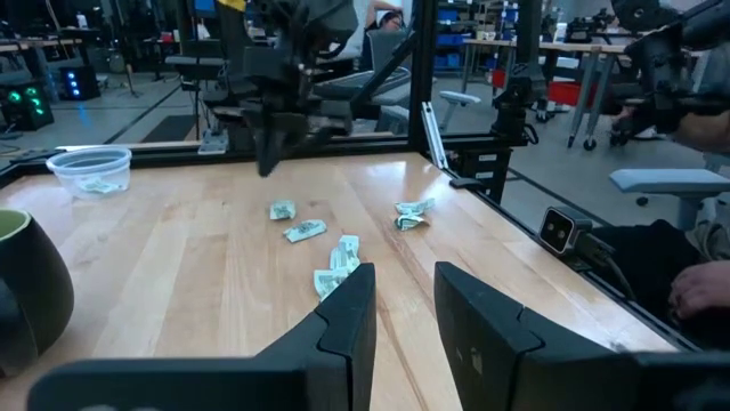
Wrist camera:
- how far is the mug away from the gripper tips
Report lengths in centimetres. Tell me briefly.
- 28.6 centimeters from the fingertips.
